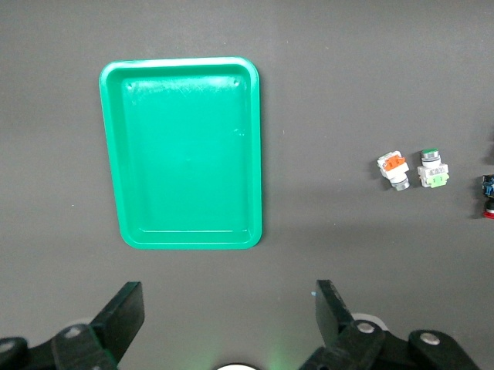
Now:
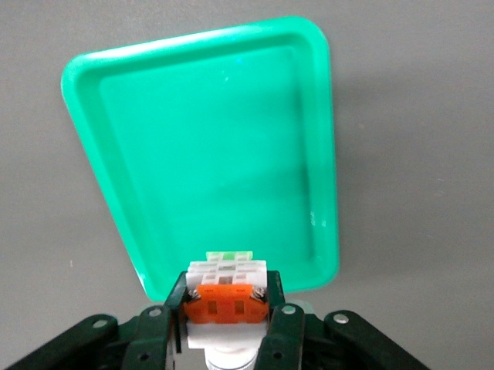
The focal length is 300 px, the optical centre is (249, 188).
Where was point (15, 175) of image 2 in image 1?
[54, 132]
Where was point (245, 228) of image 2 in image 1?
[200, 196]
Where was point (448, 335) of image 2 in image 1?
hidden
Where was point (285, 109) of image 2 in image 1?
[235, 114]
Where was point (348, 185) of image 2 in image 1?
[274, 175]
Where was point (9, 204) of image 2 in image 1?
[44, 152]
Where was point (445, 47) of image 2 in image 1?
[337, 91]
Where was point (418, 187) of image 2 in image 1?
[324, 184]
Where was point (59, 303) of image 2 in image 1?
[54, 237]
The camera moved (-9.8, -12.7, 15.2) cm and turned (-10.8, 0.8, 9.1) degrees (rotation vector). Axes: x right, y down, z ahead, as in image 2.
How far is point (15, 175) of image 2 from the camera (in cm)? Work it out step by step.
In image 1: (54, 132)
Lens distortion: small
Without the rotation = (54, 132) rotated by (10.8, -0.8, -9.1) degrees = (28, 105)
Parallax in y = 105 − 175 = -70 px
Pixels from centre = 105 − 188 = -83 px
Depth = (focal length × move down − pixels from centre × move ahead) ÷ parallax = (300 × (-12.7) − (-83) × 15.2) ÷ (-70) = (-3810 − (-1261.6)) ÷ (-70) = -2548.4 ÷ (-70) = 36.4 cm
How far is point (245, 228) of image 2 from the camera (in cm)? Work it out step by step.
In image 1: (200, 196)
Lens distortion: small
Without the rotation = (200, 196) rotated by (10.8, -0.8, -9.1) degrees = (193, 147)
Parallax in y = 147 − 228 = -81 px
Pixels from centre = 147 − 188 = -41 px
Depth = (focal length × move down − pixels from centre × move ahead) ÷ parallax = (300 × (-12.7) − (-41) × 15.2) ÷ (-81) = (-3810 − (-623.2)) ÷ (-81) = -3186.8 ÷ (-81) = 39.3 cm
